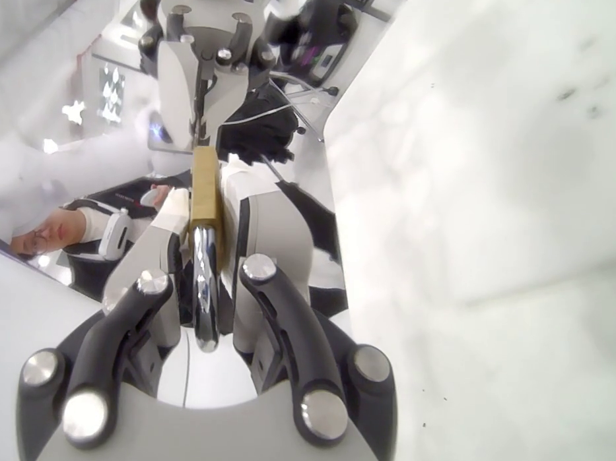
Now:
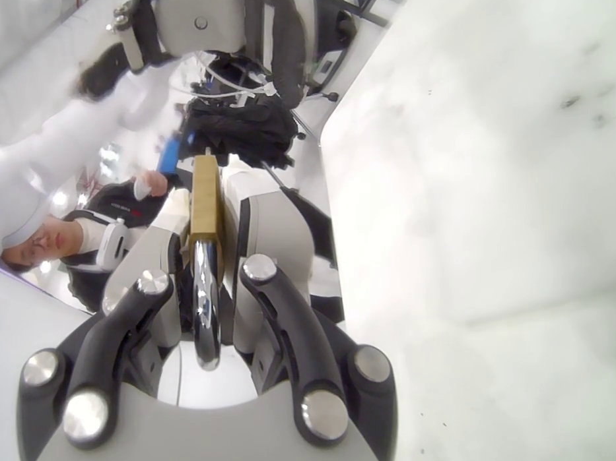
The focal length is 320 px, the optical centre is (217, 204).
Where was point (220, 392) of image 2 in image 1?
[226, 375]
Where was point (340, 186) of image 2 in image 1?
[342, 178]
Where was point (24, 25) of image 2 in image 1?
[22, 17]
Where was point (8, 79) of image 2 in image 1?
[5, 72]
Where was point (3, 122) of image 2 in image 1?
[1, 115]
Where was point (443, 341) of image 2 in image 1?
[441, 322]
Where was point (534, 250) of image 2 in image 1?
[528, 235]
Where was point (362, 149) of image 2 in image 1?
[364, 142]
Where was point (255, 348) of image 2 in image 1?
on the gripper
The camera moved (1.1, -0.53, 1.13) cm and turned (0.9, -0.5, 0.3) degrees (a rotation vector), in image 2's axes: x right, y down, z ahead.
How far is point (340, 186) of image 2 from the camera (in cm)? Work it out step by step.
Match in image 1: (342, 178)
Lens distortion: small
With the camera's turn undone = (342, 178) rotated by (-0.9, 0.5, -0.3) degrees = (345, 182)
Disparity in x = 345 - 340 = 5 px, too small to triangulate
Depth by eye: about 43.6 cm
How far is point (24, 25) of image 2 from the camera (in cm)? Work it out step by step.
Match in image 1: (22, 17)
Lens distortion: too large to triangulate
Depth by eye: about 364.7 cm
